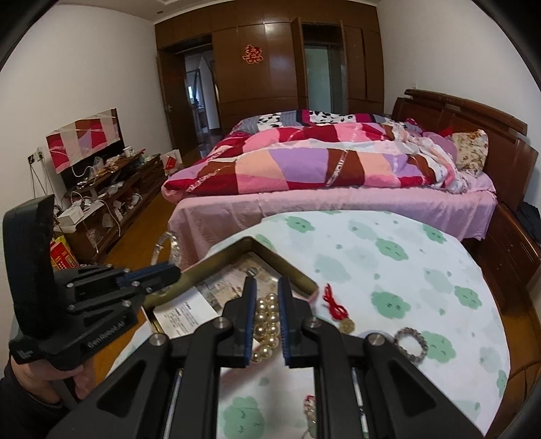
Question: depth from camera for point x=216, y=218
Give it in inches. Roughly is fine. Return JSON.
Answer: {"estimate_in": 34}

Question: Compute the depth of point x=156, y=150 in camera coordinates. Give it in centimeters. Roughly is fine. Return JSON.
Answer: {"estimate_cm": 256}

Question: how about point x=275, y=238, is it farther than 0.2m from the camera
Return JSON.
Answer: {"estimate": true}

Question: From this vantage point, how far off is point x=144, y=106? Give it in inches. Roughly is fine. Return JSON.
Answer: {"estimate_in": 83}

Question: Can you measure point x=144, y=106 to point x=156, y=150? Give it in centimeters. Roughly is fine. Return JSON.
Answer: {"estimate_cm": 71}

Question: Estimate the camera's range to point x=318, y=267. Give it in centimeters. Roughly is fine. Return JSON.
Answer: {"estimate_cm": 33}

